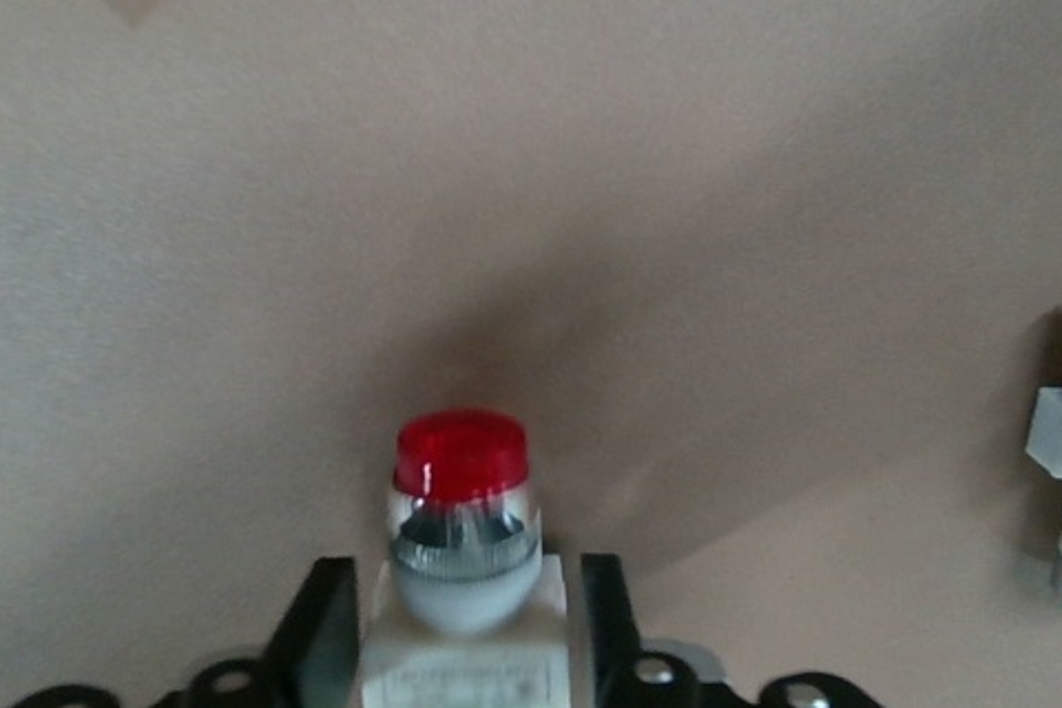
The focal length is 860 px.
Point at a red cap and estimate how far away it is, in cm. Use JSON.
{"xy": [459, 456], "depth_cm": 14.5}
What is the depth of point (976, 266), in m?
0.156
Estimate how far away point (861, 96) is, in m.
0.148
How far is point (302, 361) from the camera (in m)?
0.158
